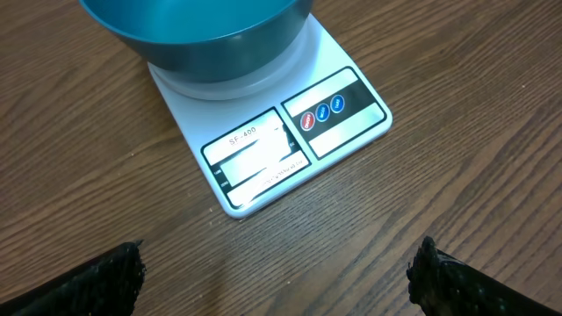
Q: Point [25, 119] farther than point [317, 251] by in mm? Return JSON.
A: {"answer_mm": 55}
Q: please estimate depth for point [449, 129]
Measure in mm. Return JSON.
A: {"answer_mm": 236}
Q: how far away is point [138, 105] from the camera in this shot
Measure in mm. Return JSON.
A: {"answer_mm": 261}
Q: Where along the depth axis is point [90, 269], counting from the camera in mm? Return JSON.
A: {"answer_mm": 72}
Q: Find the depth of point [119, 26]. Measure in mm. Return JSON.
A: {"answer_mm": 202}
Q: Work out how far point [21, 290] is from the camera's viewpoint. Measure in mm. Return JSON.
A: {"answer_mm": 210}
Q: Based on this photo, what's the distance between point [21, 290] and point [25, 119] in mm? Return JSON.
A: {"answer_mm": 151}
